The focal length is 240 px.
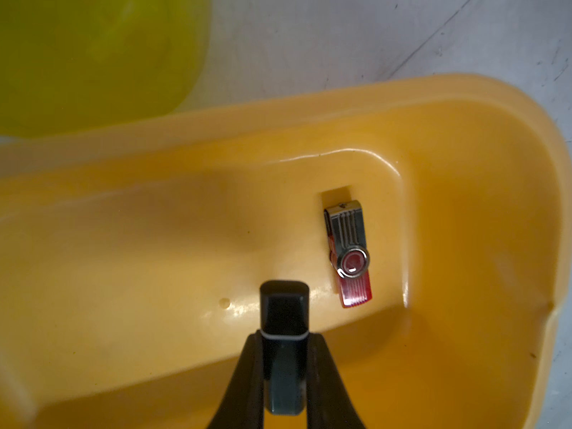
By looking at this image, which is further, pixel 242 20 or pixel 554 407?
pixel 554 407

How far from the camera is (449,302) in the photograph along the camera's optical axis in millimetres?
128

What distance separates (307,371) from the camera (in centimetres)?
7.0

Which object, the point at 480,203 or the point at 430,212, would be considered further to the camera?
the point at 430,212

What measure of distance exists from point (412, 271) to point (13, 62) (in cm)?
20.3

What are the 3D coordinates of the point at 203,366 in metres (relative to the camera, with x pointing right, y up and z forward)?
(-0.046, -0.080, 0.137)

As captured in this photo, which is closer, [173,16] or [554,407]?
[173,16]

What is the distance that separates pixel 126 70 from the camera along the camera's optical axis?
0.318 feet

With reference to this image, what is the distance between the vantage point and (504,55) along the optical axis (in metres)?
0.121

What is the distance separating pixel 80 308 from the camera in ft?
0.387

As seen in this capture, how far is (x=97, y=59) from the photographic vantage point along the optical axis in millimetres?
95

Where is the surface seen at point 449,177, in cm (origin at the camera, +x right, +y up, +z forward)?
(7.4, 1.5, 10.7)

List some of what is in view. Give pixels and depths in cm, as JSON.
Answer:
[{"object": "storage box", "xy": [472, 222], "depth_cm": 10.5}, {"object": "black USB flash drive", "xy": [285, 308], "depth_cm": 8.3}]

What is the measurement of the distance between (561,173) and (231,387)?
0.114 m

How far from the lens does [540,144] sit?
0.069 meters

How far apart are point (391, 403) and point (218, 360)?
10.4 centimetres

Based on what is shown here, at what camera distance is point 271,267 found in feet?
0.420

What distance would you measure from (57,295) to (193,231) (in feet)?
0.225
